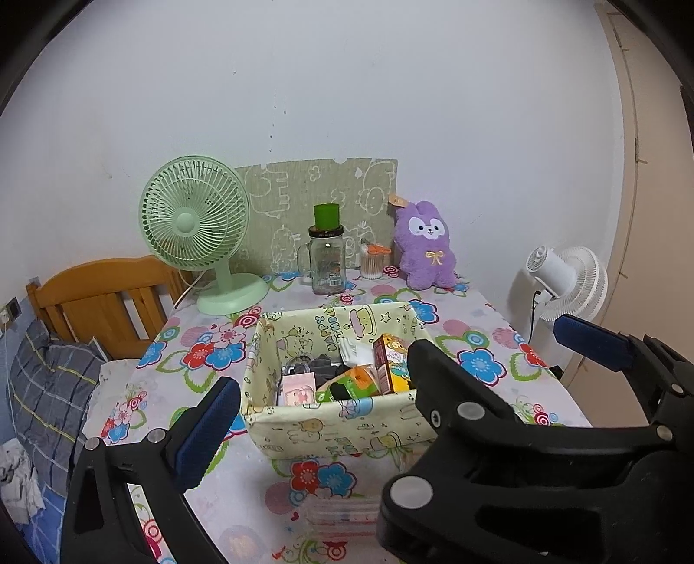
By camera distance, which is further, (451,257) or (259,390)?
(451,257)

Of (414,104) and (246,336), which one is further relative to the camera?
(414,104)

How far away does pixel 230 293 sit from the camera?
0.546m

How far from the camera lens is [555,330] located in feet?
0.421

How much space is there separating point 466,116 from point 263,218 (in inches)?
23.55

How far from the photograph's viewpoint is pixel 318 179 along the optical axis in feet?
1.915

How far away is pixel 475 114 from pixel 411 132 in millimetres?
205

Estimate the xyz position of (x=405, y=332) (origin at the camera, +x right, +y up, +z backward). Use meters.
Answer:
(0.072, -0.038, -0.342)

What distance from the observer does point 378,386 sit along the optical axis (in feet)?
0.837

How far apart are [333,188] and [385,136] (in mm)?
185

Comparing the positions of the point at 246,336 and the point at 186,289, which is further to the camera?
the point at 186,289

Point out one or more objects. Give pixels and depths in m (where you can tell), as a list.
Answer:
- purple plush bunny (425, 248): 0.567 m
- green desk fan (195, 226): 0.378 m
- glass jar mug (328, 260)
- cream fabric basket (330, 427): 0.215 m
- cotton swab jar (374, 260): 0.614 m
- bed headboard (100, 300)

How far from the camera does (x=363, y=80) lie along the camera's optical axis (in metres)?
0.464

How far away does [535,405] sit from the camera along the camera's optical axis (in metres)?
0.287

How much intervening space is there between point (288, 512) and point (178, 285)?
24.82 inches

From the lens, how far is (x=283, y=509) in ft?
0.656

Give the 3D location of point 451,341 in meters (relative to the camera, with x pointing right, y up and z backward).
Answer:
(0.171, -0.063, -0.423)

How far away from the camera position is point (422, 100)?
1.636 ft
